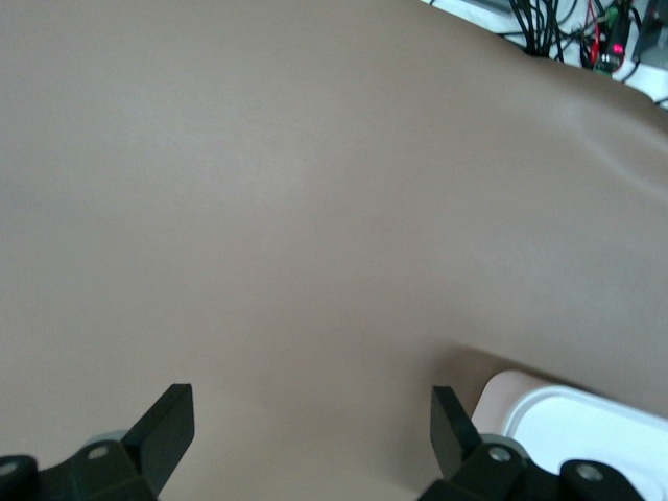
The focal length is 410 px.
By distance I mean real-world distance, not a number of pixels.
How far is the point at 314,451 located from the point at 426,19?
69.8 centimetres

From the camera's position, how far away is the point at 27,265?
24.70 inches

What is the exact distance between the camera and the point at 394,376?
0.65 metres

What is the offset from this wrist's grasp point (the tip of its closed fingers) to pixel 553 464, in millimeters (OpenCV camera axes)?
(279, 198, 333)

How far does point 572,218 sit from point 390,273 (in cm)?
29.8

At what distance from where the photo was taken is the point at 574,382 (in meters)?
0.65

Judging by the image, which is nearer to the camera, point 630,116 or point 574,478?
point 574,478

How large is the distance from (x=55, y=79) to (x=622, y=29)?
2.791 ft

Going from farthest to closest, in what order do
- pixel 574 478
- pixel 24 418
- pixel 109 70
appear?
pixel 24 418 > pixel 109 70 > pixel 574 478

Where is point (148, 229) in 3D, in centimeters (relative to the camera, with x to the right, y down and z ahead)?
(-29.3, -4.0, 62.5)

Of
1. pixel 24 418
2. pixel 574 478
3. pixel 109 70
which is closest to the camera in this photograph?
pixel 574 478

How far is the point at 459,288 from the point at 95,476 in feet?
1.96

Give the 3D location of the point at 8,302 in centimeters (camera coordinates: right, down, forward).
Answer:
(-51.8, 7.4, 63.2)

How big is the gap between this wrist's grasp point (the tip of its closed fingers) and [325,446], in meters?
0.55

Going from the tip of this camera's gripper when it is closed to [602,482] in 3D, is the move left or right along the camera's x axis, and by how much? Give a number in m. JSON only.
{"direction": "right", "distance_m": 0.071}

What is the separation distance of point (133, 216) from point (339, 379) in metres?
0.41

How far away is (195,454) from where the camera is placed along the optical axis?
65.5 centimetres

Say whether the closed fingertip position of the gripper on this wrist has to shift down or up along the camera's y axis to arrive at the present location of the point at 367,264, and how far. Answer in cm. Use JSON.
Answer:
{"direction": "up", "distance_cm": 4.7}

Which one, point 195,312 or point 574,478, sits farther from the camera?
point 195,312

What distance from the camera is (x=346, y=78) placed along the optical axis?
2.000 feet

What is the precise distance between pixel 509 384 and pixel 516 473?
1.750 ft

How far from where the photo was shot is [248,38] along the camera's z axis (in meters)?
0.60

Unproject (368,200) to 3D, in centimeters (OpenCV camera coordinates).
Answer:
(4.9, -8.3, 62.5)

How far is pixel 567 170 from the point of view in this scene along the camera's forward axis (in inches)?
24.53

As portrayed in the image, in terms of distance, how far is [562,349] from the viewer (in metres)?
0.65

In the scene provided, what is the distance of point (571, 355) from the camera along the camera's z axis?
2.121 ft
